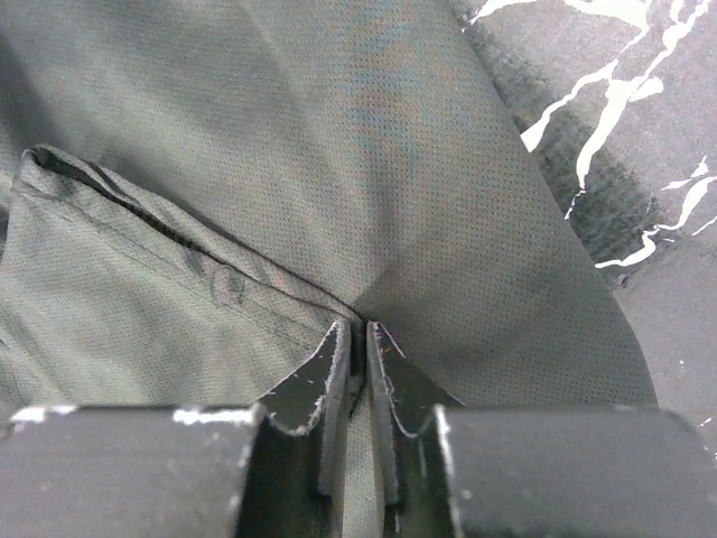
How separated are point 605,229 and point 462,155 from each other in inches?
1.87

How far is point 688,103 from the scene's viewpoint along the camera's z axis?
0.115m

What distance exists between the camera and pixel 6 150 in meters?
0.165

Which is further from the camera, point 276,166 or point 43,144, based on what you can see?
point 43,144

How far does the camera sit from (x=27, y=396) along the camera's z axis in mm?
193

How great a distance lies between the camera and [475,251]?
0.137 metres

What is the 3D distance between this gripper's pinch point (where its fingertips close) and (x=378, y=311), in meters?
0.010

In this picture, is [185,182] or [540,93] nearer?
[540,93]

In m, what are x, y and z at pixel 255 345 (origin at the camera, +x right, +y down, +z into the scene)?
(-0.040, 0.027, 0.164)

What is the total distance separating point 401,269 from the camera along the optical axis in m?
0.144

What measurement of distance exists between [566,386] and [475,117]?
90 mm

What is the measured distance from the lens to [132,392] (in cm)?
17.7

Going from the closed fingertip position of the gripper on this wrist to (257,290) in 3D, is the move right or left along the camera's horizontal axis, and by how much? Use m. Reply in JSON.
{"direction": "left", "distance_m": 0.036}

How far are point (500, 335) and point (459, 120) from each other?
69 millimetres

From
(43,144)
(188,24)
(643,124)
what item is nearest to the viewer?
(643,124)

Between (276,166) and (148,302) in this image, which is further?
(148,302)

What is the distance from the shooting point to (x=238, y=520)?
0.126 feet

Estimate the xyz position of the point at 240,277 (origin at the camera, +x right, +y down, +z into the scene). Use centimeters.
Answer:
(-4.4, 0.1, 15.8)

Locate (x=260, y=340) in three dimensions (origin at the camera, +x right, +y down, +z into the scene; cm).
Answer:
(-3.8, 2.5, 16.2)

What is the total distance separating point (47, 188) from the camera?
15.4cm

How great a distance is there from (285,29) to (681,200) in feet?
0.414

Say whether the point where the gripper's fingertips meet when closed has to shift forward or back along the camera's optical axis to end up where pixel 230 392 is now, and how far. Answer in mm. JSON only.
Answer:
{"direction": "forward", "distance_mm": 23}

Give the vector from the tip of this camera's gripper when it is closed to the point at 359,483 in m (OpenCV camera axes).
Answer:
(0.000, 0.059, 0.013)

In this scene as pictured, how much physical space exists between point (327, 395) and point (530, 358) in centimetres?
8.2

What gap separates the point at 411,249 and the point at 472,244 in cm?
1.9

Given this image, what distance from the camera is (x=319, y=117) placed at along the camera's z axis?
138mm

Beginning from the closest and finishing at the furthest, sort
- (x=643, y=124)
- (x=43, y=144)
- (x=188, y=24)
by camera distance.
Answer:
(x=643, y=124)
(x=188, y=24)
(x=43, y=144)
